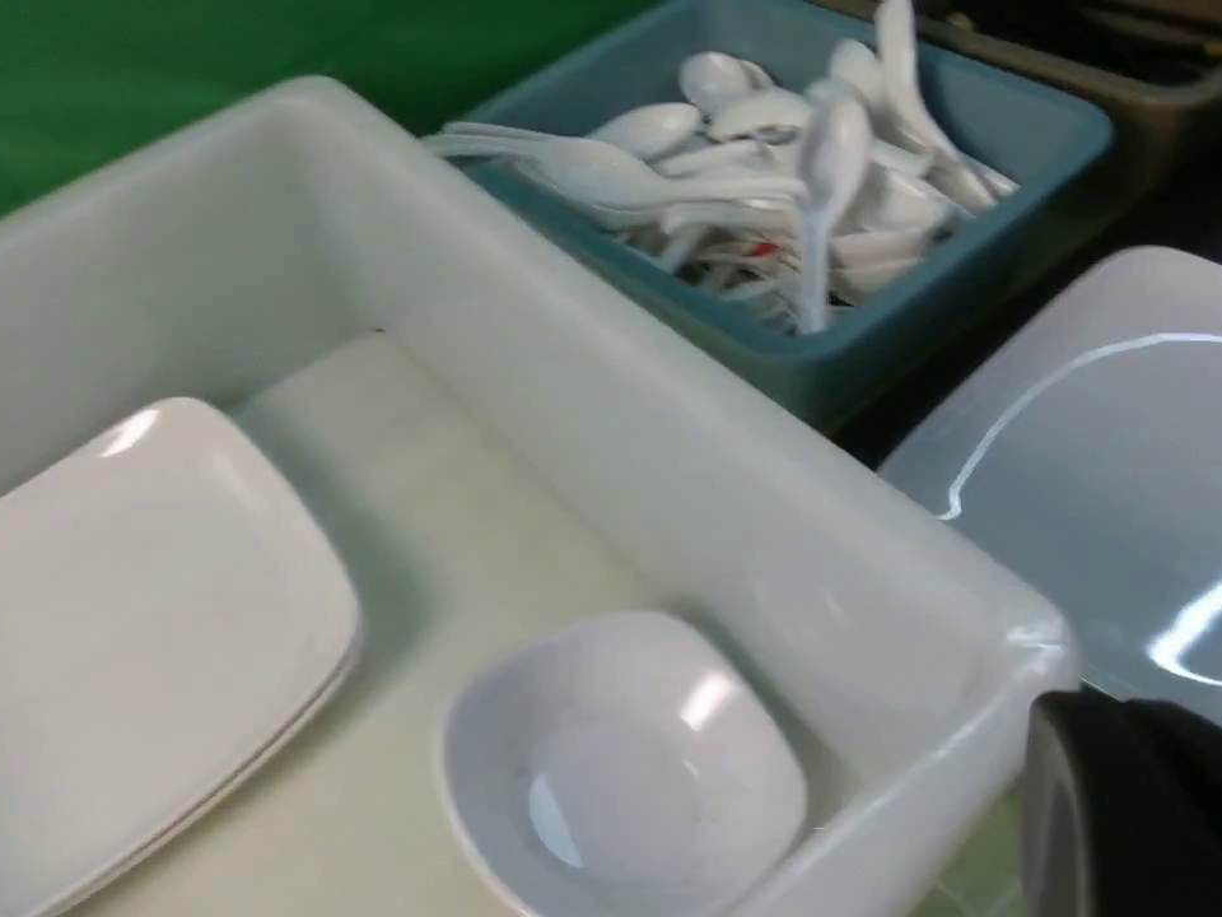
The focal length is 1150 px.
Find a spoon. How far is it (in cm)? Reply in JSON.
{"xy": [836, 142], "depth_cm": 59.1}
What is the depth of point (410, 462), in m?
0.602
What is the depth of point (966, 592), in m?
0.330
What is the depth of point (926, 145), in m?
0.613
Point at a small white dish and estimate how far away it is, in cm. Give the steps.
Location: (621, 778)
Edges: (476, 864), (757, 701)
Span in pixels = sqrt((757 - 476)**2 + (864 - 701)**2) = 325 px
Actual span ~ 12.6 cm
Depth = focal length * actual span / span in pixels = 1150 * 12.6 / 325 = 44.6 cm
